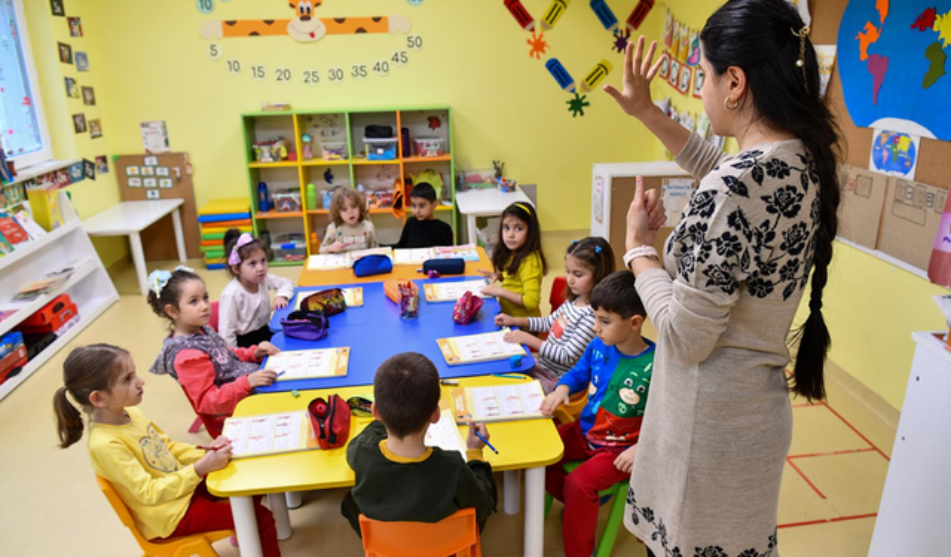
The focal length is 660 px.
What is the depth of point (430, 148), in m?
5.980
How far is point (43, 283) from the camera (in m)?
4.270
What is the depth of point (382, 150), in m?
5.918
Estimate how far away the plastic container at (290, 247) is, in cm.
613.3
